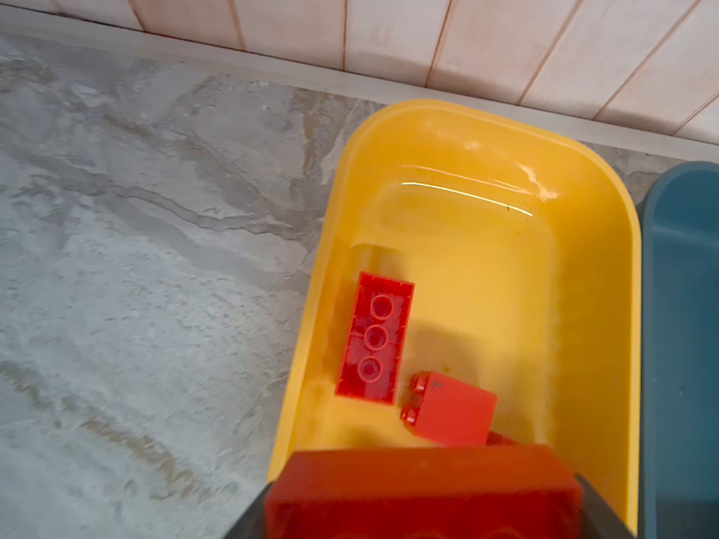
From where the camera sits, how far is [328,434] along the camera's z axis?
224 millimetres

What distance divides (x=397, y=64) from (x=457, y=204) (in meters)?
0.111

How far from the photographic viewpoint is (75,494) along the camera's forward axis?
0.721ft

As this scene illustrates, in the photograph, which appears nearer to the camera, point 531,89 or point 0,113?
point 0,113

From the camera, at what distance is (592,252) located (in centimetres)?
21.7

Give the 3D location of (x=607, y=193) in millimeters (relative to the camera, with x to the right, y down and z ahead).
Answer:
(139, -40, 203)

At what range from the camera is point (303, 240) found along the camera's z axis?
0.831 ft

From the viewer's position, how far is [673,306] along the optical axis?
0.247m

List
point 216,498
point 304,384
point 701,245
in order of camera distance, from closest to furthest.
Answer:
1. point 304,384
2. point 216,498
3. point 701,245

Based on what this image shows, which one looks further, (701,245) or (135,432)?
(701,245)

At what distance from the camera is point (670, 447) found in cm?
22.6

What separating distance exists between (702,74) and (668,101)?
0.091 feet

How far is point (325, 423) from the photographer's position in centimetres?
22.5

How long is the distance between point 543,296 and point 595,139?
139mm

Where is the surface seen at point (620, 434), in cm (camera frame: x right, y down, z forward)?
(12.6, 7.5, 17.3)

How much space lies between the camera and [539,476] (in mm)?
63

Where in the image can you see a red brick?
(424, 529)

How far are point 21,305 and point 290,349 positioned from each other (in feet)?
0.451
